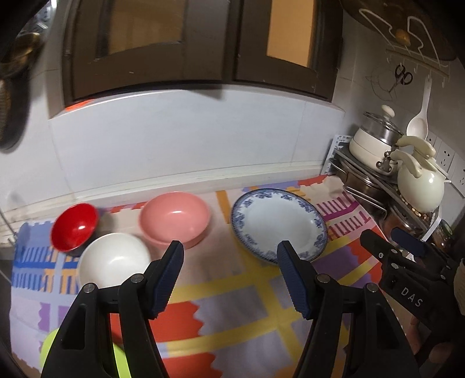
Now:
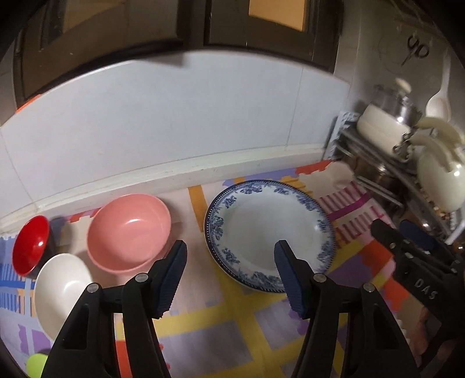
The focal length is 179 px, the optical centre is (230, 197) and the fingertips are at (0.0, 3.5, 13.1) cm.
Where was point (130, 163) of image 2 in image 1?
[172, 168]
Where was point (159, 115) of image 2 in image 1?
[199, 134]
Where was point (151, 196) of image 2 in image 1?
[190, 194]
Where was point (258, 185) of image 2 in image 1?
[269, 192]
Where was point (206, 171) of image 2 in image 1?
[229, 180]
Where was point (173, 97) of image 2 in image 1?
[210, 121]
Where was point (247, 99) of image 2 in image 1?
[263, 126]
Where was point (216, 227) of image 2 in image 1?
[239, 220]
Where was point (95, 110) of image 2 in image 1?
[150, 123]
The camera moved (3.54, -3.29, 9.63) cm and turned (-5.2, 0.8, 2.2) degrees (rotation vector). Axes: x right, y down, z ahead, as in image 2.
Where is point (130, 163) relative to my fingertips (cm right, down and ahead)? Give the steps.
Same point in image 1: (172, 168)
Lens distortion: too large to triangulate
Estimated depth ≈ 26.8 cm
Right of the camera ≈ -17.0 cm
Down from the camera ≈ -5.9 cm
Offset = (right, down, depth) − fingertips = (-17.0, -5.9, 26.8) − (0.0, 3.5, 13.1) = (-17.0, -9.4, 13.7) cm
Between the fingers? no
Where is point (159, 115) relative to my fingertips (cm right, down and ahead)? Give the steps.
Same point in image 1: (199, 134)
Lens distortion: too large to triangulate
Estimated depth ≈ 23.7 cm
Right of the camera ≈ -10.8 cm
Down from the camera ≈ -12.5 cm
Offset = (right, down, depth) − fingertips = (-10.8, -12.5, 23.7) − (0.0, 3.5, 13.1) = (-10.8, -16.0, 10.6) cm
Between the fingers? no
